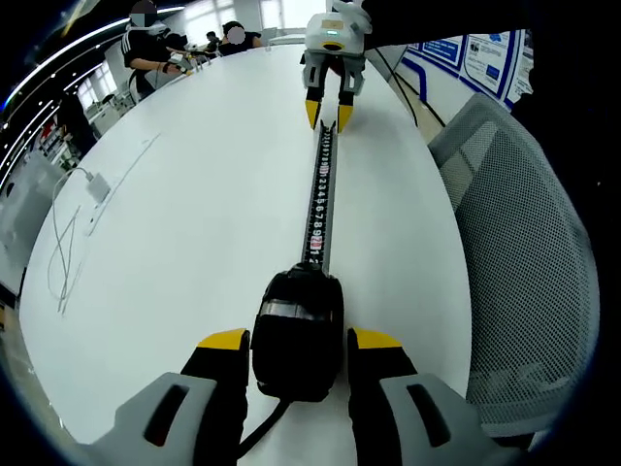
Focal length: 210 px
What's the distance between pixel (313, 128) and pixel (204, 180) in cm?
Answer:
about 18.9 cm
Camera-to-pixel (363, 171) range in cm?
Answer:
about 25.4 cm
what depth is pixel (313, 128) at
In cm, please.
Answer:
about 30.2 cm
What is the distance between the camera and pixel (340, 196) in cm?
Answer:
about 23.2 cm
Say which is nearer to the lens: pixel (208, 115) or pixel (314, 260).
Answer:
pixel (314, 260)
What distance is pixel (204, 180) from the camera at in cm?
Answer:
about 25.7 cm
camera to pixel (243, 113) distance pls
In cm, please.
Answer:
about 36.0 cm
